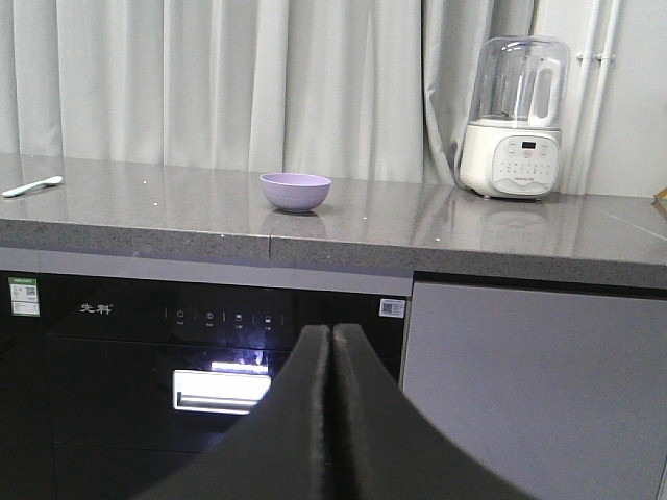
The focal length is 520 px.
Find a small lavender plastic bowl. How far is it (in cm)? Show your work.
Position in the image: (290, 192)
Opposite edges: (264, 192), (327, 192)
Size in the image = 327 - 264 = 63 px
Actual size ≈ 11.5 cm
Distance = focal length * actual size / size in the image = 520 * 11.5 / 63 = 94.9 cm
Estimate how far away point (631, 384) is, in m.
0.856
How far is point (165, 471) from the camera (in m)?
0.936
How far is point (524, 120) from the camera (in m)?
1.221
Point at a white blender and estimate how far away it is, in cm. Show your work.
Position in the image: (513, 132)
Opposite edges: (506, 197), (521, 37)
Size in the image = sqrt((521 - 506)^2 + (197 - 37)^2) = 161 px
Actual size ≈ 36.5 cm
Distance = focal length * actual size / size in the image = 520 * 36.5 / 161 = 117.9 cm
